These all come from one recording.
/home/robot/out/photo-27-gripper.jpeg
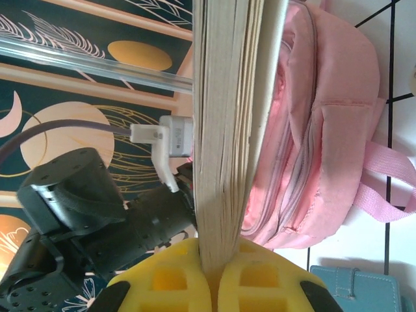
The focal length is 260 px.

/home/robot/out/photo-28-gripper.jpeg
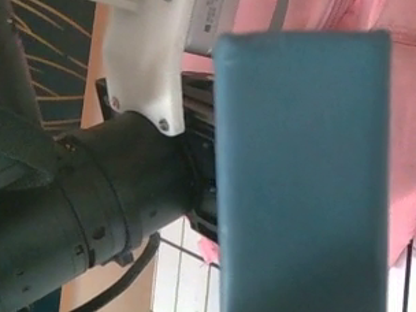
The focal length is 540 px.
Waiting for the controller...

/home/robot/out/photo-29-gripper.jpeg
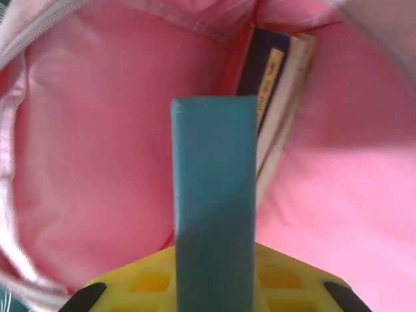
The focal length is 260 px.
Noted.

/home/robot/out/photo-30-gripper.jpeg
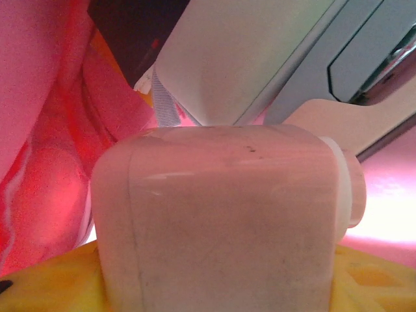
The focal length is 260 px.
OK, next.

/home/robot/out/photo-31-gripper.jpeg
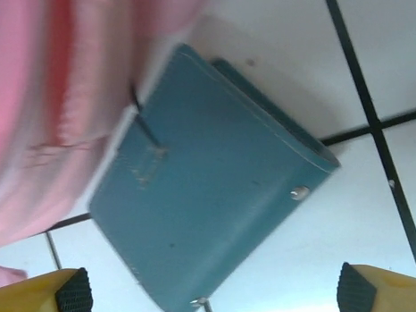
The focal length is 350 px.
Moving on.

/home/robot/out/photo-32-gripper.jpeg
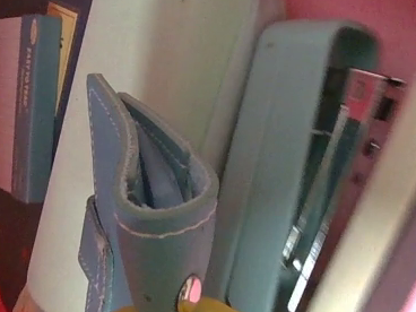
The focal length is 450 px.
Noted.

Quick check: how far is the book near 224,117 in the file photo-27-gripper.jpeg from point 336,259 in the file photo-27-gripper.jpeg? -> 0.28 m
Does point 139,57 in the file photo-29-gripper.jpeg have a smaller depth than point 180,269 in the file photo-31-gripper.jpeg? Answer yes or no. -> no
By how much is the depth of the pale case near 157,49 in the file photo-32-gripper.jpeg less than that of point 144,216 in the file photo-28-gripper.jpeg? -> 0.08 m
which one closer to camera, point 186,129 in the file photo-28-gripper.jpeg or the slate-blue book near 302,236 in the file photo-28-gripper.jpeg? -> the slate-blue book near 302,236 in the file photo-28-gripper.jpeg
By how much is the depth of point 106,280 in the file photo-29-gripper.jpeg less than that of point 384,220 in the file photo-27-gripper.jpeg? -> 0.16 m
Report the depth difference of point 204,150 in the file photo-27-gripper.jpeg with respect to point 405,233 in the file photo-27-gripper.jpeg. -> -0.15 m
